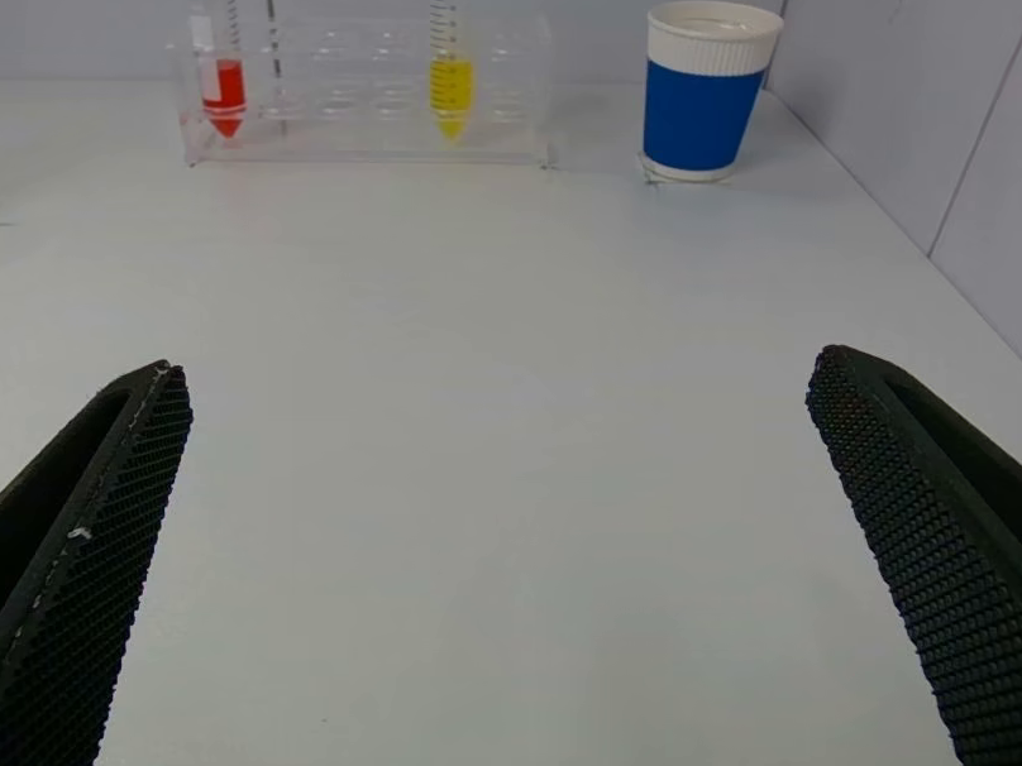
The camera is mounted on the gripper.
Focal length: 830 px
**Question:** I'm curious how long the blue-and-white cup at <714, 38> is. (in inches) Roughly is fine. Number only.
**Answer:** 4

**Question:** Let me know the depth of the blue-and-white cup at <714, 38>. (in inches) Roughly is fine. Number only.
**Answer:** 18

